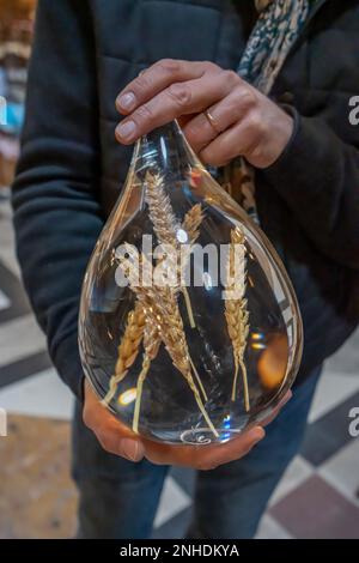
Measured across, the glass teardrop vessel comes to 18 cm.
When the blue jeans and the dried wheat stalk at 168,326 are compared by distance to the camera, the closer is the dried wheat stalk.
The span of the dried wheat stalk at 168,326 along its longest direction is 16 cm.
For the wheat ear at 237,309, the width is 2 cm.
